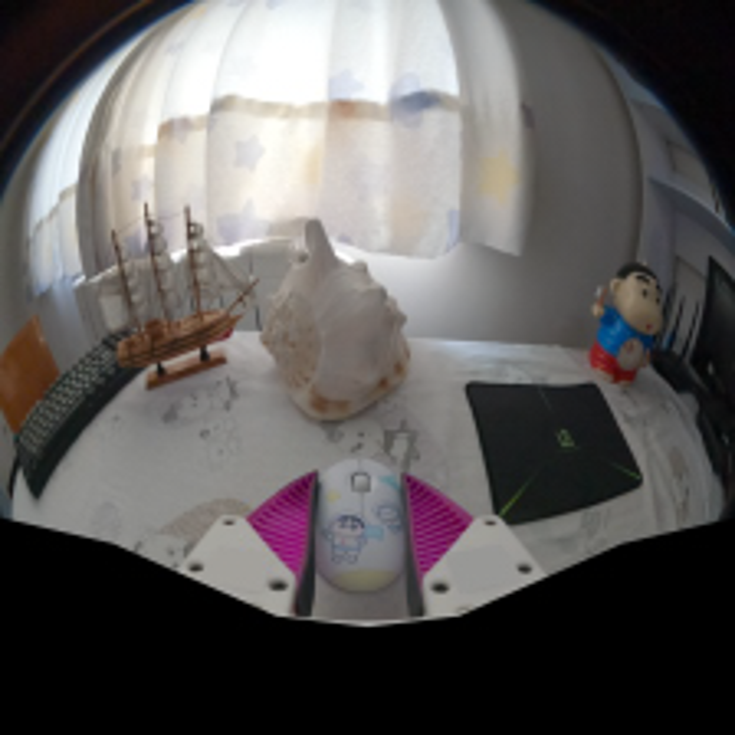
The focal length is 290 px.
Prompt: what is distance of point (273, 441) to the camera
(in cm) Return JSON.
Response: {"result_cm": 27.5}

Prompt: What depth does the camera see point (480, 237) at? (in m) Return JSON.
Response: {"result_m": 0.549}

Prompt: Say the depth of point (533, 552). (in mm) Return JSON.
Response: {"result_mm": 177}

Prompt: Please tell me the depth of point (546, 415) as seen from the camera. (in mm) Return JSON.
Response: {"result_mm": 317}

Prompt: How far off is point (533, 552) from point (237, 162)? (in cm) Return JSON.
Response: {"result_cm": 73.1}

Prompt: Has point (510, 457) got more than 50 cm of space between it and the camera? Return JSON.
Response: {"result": false}

